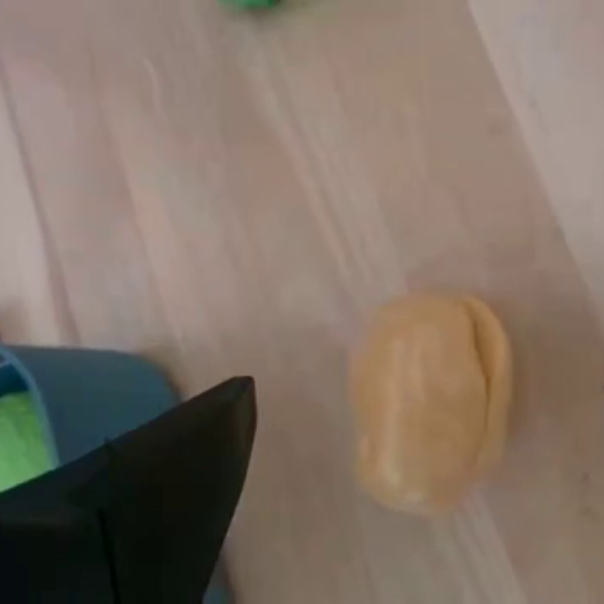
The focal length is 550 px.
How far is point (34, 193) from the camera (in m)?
0.23
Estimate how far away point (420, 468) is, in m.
0.13
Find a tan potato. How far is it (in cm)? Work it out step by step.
Location: (432, 371)
Opposite edges: (432, 296), (432, 512)
Apparent span = 512 - 296 = 216 px
True span ≈ 5.4 cm
Distance = focal length · true span / apparent span = 550 · 5.4 / 216 = 13.8 cm
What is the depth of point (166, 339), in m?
0.20
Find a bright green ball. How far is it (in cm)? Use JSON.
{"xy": [2, 453], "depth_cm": 17.3}
